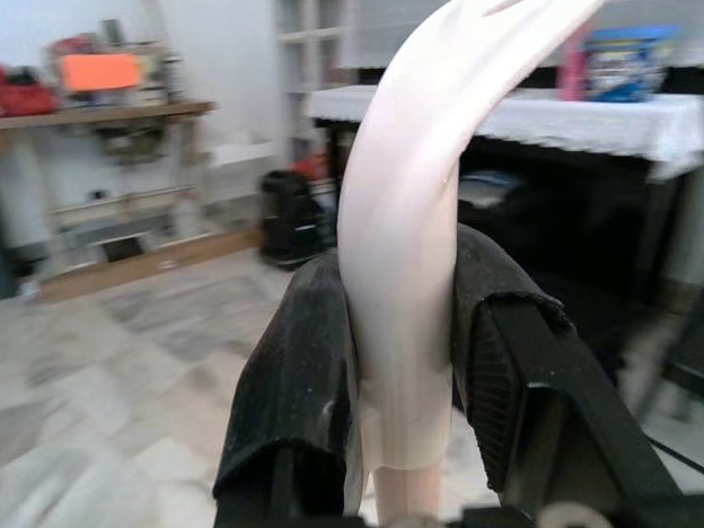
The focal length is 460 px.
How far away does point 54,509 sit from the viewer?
0.955m

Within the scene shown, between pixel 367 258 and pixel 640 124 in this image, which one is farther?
pixel 640 124

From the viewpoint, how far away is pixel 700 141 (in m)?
0.986

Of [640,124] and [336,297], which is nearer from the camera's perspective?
[336,297]

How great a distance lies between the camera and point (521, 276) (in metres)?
0.073

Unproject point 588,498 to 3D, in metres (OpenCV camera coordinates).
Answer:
(0.033, 0.033, 0.064)

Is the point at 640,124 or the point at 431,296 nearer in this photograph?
the point at 431,296

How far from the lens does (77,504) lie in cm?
96.0

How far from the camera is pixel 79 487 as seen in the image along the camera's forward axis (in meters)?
0.992

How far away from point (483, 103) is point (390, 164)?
0.015 m

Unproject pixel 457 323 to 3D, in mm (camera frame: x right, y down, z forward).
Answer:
(18, 10, 76)

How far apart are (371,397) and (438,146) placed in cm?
4.7

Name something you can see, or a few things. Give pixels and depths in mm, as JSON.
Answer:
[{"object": "handle", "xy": [405, 276], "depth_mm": 70}]

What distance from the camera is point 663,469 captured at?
6.1cm

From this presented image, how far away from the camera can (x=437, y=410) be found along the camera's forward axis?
0.091 meters

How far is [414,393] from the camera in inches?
3.33

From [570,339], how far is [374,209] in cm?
3.3

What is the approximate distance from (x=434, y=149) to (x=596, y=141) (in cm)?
122.7
